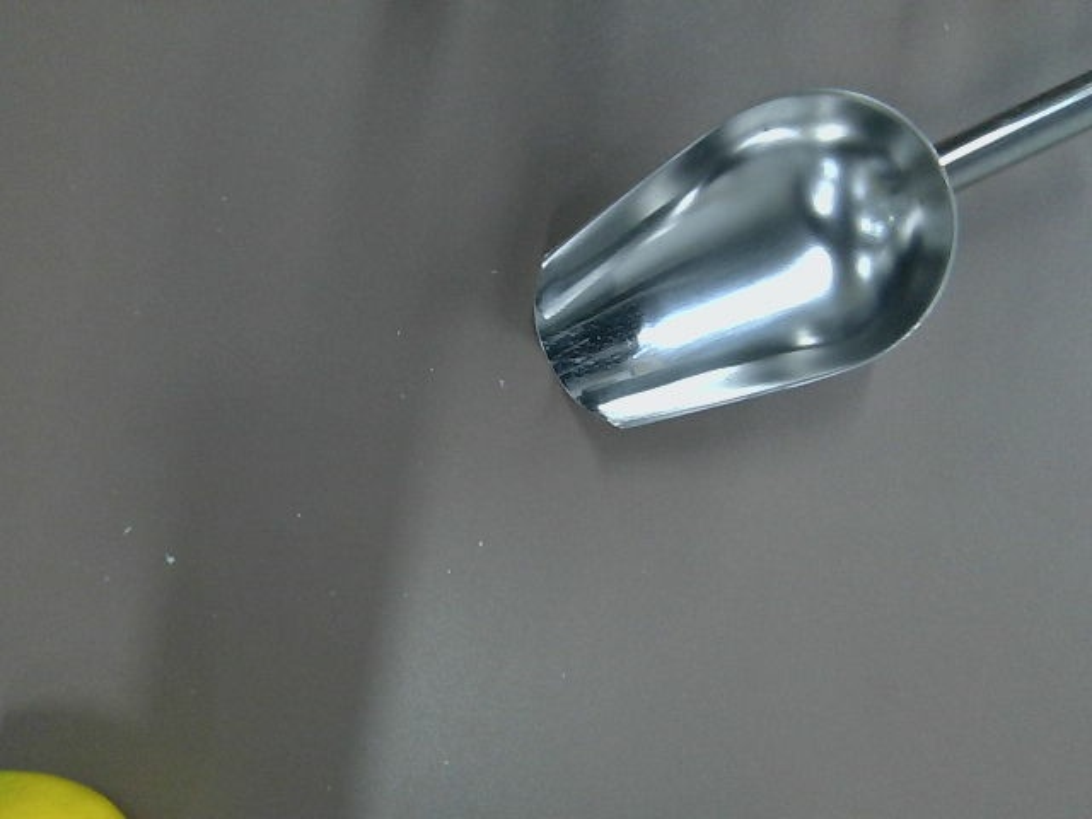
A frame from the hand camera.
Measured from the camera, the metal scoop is 28.2 centimeters away.
